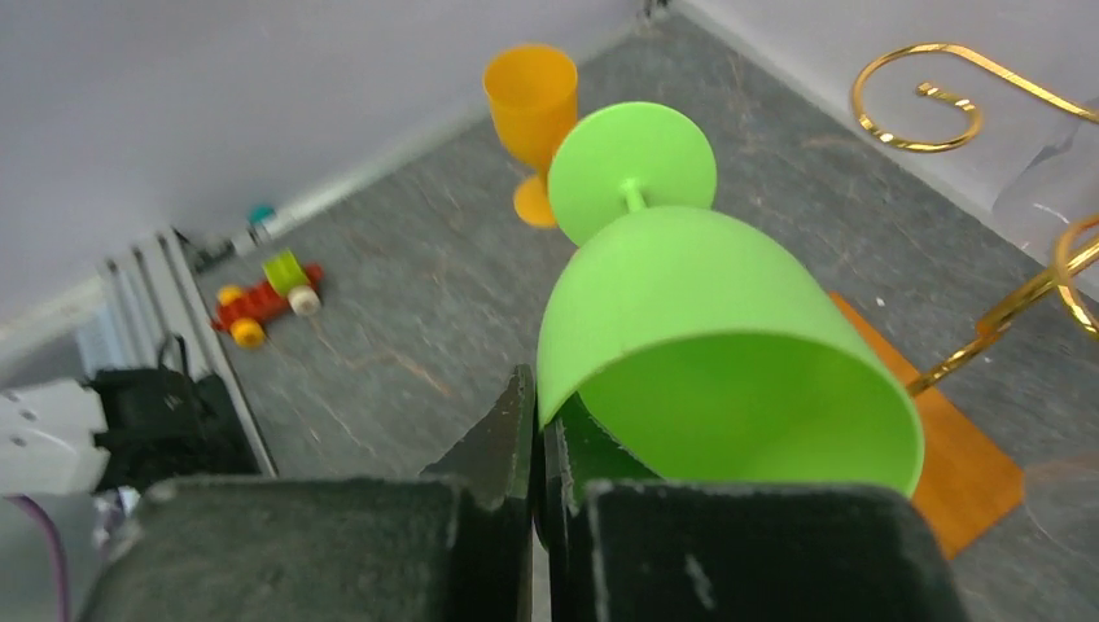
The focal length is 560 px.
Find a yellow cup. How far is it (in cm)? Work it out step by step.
Location: (532, 78)
Opposite edges: (530, 44), (530, 223)
Span in pixels = 223 − 44 = 179 px
Actual span ≈ 18.3 cm
Depth = focal length × actual span / span in pixels = 560 × 18.3 / 179 = 57.3 cm
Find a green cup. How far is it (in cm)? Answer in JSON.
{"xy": [716, 362], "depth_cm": 16.2}
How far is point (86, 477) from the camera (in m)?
0.37
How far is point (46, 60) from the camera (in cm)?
48.0
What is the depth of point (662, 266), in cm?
11.8
